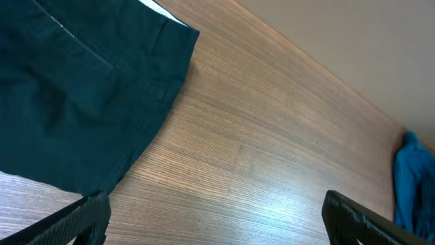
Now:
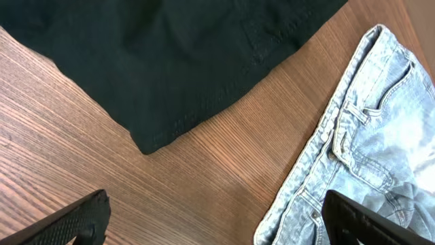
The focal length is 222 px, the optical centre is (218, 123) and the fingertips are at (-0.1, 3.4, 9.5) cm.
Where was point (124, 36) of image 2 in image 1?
[44, 128]
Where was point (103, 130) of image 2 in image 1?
[59, 203]
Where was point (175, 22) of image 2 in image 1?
[81, 102]
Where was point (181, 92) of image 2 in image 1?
[105, 147]
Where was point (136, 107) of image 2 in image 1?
[75, 172]
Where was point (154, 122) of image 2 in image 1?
[94, 177]
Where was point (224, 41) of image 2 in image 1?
[125, 98]
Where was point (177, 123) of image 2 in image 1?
[112, 170]
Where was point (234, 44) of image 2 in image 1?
[134, 97]
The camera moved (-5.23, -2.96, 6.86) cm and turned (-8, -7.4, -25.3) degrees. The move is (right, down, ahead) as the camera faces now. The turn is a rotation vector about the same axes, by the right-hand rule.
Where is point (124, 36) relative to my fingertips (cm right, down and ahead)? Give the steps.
Same point in image 1: (44, 128)
Lens distortion: small
Corrected for the turn = (44, 128) rotated by (8, 7.4, 25.3) degrees = (101, 34)
Parallax in x = 101 − 124 = -23 px
Pixels from centre = 101 − 218 = -117 px
Depth = (focal length × move right − pixels from centre × move ahead) ÷ parallax = (222 × (-5.23) − (-117) × 6.86) ÷ (-23) = (-1161.06 − (-802.62)) ÷ (-23) = -358.44 ÷ (-23) = 15.6 cm
Right of the camera = (x − centre x) × depth ÷ focal length = (124 − 218) × 15.6 ÷ 222 = -6.6 cm
Down from the camera = (y − centre y) × depth ÷ focal length = (36 − 123) × 15.6 ÷ 222 = -6.1 cm
Offset = (right, down, depth) − fingertips = (-6.6, -6.1, 15.6) − (-0.1, 3.4, 9.5) = (-6.5, -9.5, 6.1) cm
Is that point where the fingertips would close? no
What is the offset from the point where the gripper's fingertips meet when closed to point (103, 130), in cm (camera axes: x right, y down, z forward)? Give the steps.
Same point in image 1: (59, 203)
Lens distortion: small
Corrected for the turn = (59, 203) rotated by (8, 7.4, 25.3) degrees = (90, 104)
Parallax in y = 104 − 130 = -26 px
Pixels from centre = 104 − 123 = -19 px
Depth = (focal length × move down − pixels from centre × move ahead) ÷ parallax = (222 × (-2.96) − (-19) × 6.86) ÷ (-26) = (-657.12 − (-130.34)) ÷ (-26) = -526.78 ÷ (-26) = 20.3 cm
Right of the camera = (x − centre x) × depth ÷ focal length = (103 − 218) × 20.3 ÷ 222 = -10.5 cm
Down from the camera = (y − centre y) × depth ÷ focal length = (130 − 123) × 20.3 ÷ 222 = 0.6 cm
Offset = (right, down, depth) − fingertips = (-10.5, 0.6, 20.3) − (-0.1, 3.4, 9.5) = (-10.4, -2.8, 10.8) cm
Is that point where the fingertips would close? no
